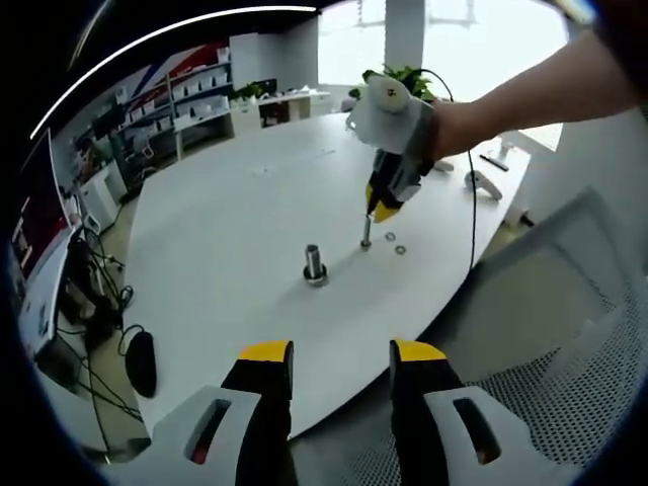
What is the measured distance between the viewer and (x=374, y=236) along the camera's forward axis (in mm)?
401

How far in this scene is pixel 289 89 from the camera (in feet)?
9.794

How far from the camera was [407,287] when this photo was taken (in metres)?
0.321

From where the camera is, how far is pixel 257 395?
0.189ft

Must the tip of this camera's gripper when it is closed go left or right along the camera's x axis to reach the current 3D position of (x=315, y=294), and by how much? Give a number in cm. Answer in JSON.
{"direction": "left", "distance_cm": 3.0}

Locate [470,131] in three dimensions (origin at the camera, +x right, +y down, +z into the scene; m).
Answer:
(0.143, -0.125, 0.173)

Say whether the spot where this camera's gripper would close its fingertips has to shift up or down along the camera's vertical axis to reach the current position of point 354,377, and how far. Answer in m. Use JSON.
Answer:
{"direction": "down", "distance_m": 0.107}

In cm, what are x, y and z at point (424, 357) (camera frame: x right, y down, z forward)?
(4.0, 5.0, 8.3)

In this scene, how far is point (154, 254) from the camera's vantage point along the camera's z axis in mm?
369

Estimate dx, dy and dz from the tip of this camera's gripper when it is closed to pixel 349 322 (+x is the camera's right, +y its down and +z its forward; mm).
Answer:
(20, 52, 157)

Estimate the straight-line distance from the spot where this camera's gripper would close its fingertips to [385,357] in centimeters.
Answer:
16.3

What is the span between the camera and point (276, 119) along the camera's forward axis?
339.5 centimetres

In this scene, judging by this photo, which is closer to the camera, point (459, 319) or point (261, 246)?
point (459, 319)

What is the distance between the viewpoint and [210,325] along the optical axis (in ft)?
0.882

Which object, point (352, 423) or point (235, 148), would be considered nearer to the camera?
point (352, 423)

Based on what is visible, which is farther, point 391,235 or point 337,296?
point 391,235

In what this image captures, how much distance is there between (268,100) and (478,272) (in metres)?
3.482

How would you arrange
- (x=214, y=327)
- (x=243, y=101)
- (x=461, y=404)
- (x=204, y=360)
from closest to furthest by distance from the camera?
1. (x=461, y=404)
2. (x=204, y=360)
3. (x=214, y=327)
4. (x=243, y=101)

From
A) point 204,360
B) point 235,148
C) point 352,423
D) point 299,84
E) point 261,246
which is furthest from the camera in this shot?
point 299,84

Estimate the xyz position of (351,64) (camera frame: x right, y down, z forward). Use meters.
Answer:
(0.257, -3.271, 2.785)

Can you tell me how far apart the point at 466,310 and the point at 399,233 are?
0.639 ft

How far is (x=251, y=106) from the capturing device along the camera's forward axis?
2323mm

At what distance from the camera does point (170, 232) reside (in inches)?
16.60

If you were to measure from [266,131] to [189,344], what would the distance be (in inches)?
42.82

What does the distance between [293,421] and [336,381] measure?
0.076 metres

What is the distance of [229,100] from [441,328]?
12.534ft

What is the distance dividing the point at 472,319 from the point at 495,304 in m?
0.057
